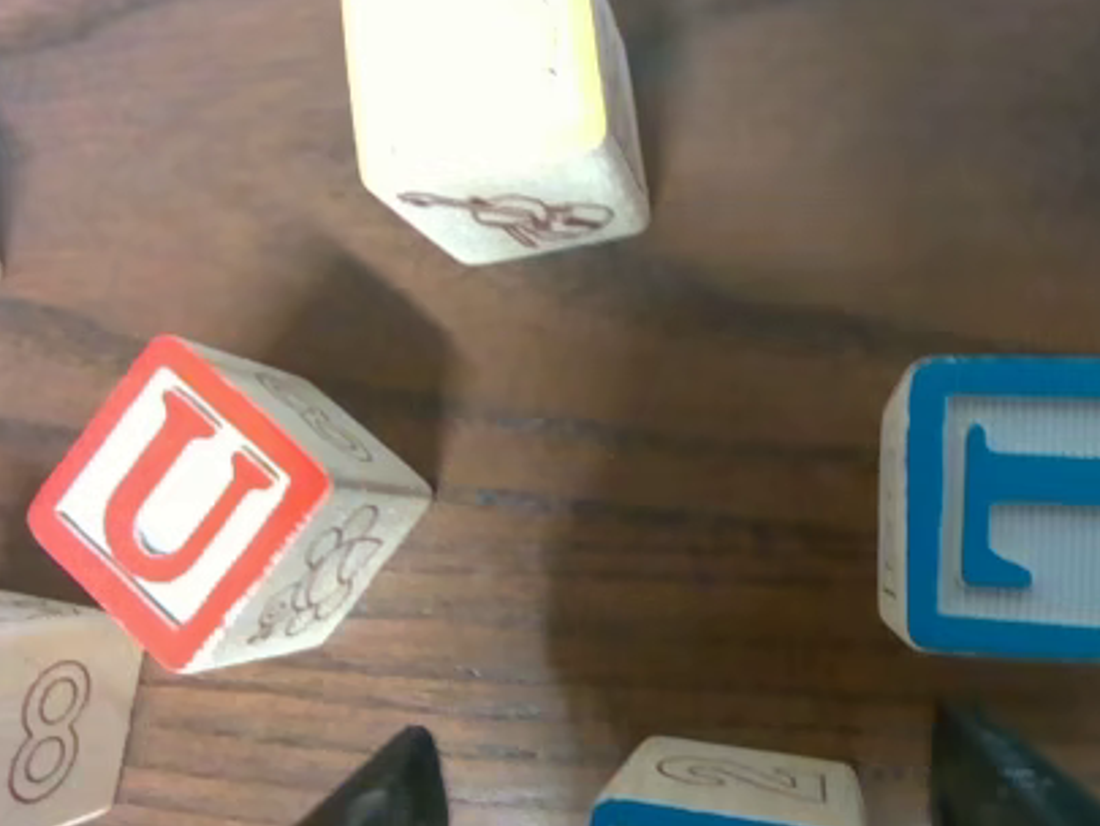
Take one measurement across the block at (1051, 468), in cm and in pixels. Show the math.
True span: about 3.0 cm
Edge pixels: (1048, 660), (1054, 361)
Span in the image = sqrt((1054 - 1048)^2 + (660 - 361)^2) = 299 px
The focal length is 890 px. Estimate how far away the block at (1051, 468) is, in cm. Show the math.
Distance = focal length * true span / span in the image = 890 * 3.0 / 299 = 8.9 cm
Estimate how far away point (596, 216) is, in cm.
12.1
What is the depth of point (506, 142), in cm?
10.3
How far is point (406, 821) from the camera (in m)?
0.083
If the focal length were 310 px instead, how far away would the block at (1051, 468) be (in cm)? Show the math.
Distance = focal length * true span / span in the image = 310 * 3.0 / 299 = 3.1 cm
